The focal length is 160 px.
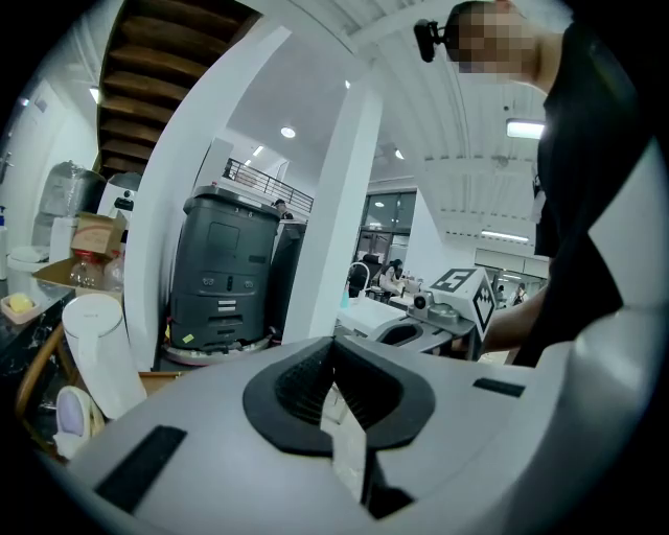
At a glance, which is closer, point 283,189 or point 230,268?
point 230,268

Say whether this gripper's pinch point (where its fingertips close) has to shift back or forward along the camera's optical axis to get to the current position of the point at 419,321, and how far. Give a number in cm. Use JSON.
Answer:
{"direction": "forward", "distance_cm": 8.0}

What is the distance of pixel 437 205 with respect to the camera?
3077mm

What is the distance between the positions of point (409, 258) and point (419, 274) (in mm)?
691

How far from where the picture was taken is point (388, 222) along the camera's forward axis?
6.385 m

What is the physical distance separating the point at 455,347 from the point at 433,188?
335.4cm

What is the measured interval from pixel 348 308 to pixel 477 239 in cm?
570.4

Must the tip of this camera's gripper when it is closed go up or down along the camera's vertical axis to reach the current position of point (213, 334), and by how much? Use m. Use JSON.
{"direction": "down", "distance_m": 0.361}

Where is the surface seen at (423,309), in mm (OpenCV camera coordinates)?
(124, 64, 190)

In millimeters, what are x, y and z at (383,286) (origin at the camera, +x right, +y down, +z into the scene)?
(1075, 509, 3212)

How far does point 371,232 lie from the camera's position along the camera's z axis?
269.72 inches

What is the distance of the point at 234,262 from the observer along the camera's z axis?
31.13 inches

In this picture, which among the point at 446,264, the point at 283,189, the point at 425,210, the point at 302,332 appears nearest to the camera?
the point at 302,332

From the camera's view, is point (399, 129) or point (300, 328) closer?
point (300, 328)

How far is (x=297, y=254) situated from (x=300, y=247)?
0.207ft

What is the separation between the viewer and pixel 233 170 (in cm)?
459.5

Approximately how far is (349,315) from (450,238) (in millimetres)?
5575

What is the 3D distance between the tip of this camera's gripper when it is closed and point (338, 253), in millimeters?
749

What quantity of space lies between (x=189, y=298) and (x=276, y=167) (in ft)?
20.513

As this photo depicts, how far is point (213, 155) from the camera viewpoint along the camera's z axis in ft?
4.452

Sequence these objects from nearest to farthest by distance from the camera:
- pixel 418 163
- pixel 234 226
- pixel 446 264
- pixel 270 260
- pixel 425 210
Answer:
pixel 234 226, pixel 270 260, pixel 418 163, pixel 446 264, pixel 425 210

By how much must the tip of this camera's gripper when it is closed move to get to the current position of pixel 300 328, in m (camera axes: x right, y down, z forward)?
(-0.190, 0.326, 0.747)

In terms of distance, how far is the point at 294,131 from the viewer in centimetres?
368.6

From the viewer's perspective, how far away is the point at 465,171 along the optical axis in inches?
66.10

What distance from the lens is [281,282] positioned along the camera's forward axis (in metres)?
1.242

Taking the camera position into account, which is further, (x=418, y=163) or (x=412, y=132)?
(x=418, y=163)

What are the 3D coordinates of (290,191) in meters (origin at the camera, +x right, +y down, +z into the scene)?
(-1.740, -2.949, 6.091)
